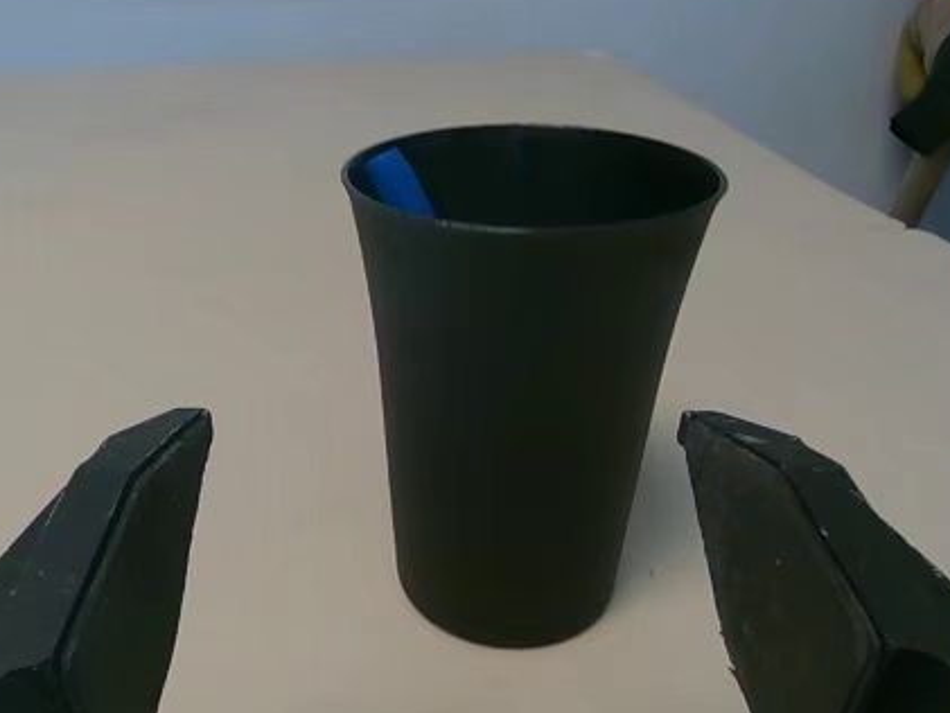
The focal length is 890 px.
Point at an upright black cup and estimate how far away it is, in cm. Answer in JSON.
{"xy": [524, 389], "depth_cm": 19.2}
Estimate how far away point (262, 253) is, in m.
0.480
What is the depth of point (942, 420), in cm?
32.4
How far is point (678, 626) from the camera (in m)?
0.238
